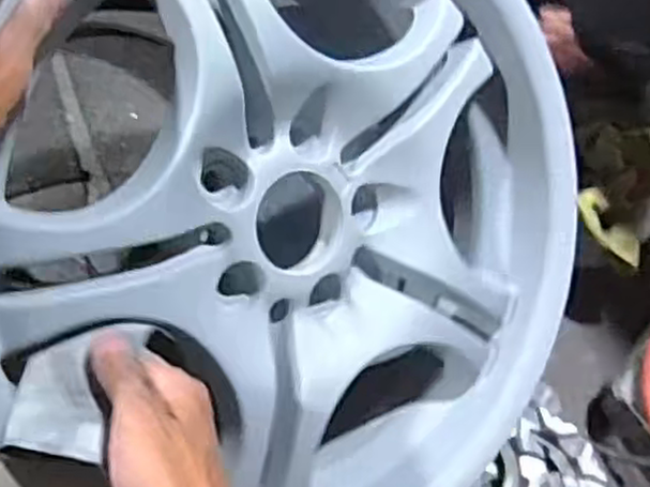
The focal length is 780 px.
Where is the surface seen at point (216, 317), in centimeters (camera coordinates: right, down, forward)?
(-7.1, 4.7, 49.6)

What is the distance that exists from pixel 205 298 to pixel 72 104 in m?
0.451

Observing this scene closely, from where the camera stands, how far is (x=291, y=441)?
1.701 feet

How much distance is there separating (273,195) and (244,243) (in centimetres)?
15.5

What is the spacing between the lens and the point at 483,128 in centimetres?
63.6

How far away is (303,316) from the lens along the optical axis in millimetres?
545

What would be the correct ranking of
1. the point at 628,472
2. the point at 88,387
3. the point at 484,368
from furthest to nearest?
the point at 628,472
the point at 484,368
the point at 88,387

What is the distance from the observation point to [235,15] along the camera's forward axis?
472 mm

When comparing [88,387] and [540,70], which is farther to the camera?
[540,70]

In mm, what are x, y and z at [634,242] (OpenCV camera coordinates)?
(283, -3, 762)

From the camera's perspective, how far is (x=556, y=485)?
0.743m

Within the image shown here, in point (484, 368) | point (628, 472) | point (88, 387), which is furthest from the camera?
point (628, 472)

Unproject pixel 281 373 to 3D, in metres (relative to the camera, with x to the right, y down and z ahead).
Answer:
(-0.031, 0.086, 0.524)

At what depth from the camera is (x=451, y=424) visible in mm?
610

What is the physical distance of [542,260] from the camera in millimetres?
629

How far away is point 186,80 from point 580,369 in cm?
52.8

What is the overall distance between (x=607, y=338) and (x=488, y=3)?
39.9 cm

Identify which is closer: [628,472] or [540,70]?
[540,70]

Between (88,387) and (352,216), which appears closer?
(88,387)

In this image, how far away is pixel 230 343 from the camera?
0.499m

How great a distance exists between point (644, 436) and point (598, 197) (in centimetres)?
21.9

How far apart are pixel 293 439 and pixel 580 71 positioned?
55.3 cm

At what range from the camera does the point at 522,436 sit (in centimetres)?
74.4
